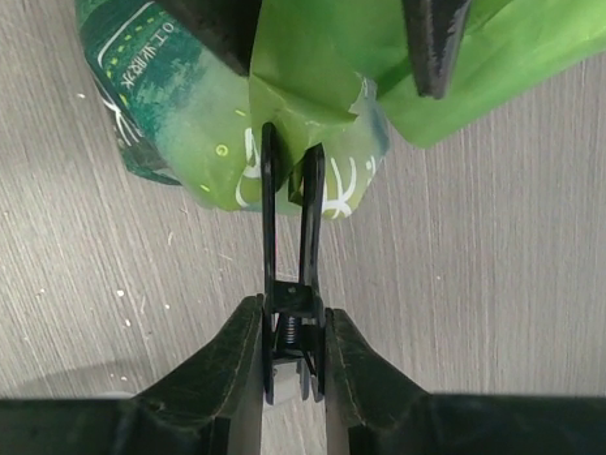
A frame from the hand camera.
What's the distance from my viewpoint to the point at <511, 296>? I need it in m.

about 0.430 meters

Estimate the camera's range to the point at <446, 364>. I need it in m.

about 0.427 meters

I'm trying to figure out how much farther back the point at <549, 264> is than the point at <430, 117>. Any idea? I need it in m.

about 0.280 meters

